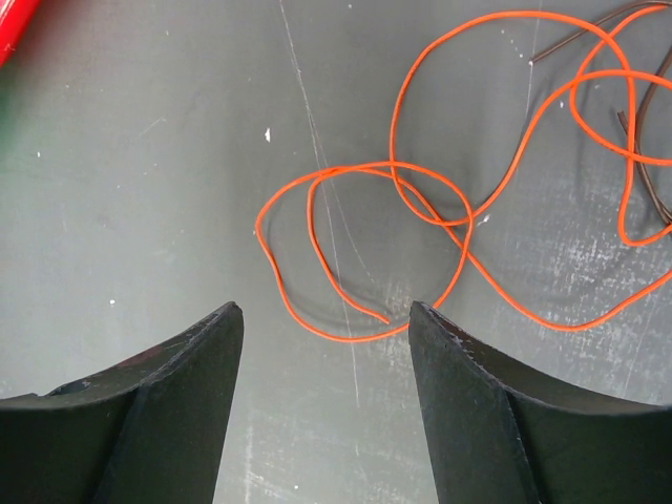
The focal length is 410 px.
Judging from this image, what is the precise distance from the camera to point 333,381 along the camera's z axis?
0.229 meters

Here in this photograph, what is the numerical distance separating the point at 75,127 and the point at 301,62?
0.155 meters

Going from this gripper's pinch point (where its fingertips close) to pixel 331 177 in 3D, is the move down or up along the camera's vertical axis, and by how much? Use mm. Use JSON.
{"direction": "up", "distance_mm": 58}

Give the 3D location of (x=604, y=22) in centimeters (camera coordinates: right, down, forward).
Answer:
(10.1, -8.8, 15.3)

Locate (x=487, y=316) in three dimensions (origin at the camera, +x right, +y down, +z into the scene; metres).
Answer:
(0.071, 0.029, 0.193)

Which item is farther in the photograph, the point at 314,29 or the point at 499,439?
the point at 314,29

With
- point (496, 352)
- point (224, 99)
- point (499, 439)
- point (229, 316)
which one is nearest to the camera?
point (499, 439)

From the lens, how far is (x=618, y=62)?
0.155 metres

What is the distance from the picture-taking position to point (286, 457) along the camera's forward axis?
0.830 ft

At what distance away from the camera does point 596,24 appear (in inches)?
6.06

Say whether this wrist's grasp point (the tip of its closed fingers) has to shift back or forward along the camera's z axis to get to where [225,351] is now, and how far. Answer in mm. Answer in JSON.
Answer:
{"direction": "back", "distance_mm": 27}

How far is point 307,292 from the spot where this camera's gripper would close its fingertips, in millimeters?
74

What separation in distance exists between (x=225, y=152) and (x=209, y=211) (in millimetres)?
35

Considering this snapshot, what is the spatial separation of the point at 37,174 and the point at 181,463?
265mm

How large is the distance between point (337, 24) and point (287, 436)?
22.6cm

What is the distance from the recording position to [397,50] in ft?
0.590

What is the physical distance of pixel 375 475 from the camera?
23.4 cm

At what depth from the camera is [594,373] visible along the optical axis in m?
0.182

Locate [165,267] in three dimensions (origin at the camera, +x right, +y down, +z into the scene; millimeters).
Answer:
(-104, 7, 251)

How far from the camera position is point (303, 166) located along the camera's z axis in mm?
206

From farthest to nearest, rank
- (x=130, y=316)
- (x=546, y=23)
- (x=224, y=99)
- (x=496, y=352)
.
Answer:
(x=130, y=316)
(x=224, y=99)
(x=546, y=23)
(x=496, y=352)

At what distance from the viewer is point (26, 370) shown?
12.65 inches

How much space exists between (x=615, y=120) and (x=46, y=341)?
14.84 inches

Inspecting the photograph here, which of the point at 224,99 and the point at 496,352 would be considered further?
the point at 224,99

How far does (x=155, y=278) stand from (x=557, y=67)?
0.782ft

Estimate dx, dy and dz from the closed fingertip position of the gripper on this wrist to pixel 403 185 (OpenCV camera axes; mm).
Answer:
(35, -53, 43)

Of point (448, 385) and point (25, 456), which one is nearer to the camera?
point (25, 456)
